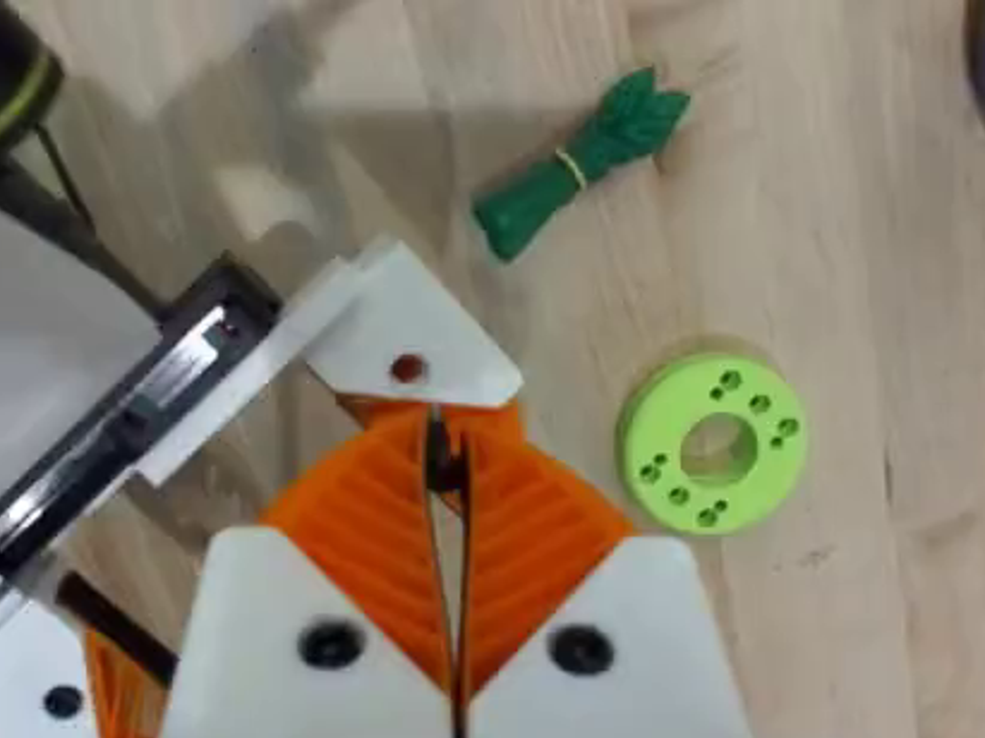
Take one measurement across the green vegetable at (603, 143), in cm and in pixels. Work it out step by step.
Physical size ≈ 9.8 cm
Edges: (485, 239), (671, 89)
Apparent size = √((671 - 485)² + (239 - 89)²) = 239 px
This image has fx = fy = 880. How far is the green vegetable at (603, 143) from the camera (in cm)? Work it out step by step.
Depth = focal length × physical size / apparent size = 880 × 9.8 / 239 = 36.1 cm
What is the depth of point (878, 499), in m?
0.454
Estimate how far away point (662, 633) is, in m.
0.142
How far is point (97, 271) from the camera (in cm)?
20.1
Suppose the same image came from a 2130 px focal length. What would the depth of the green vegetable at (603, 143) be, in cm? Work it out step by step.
Depth = focal length × physical size / apparent size = 2130 × 9.8 / 239 = 87.3 cm
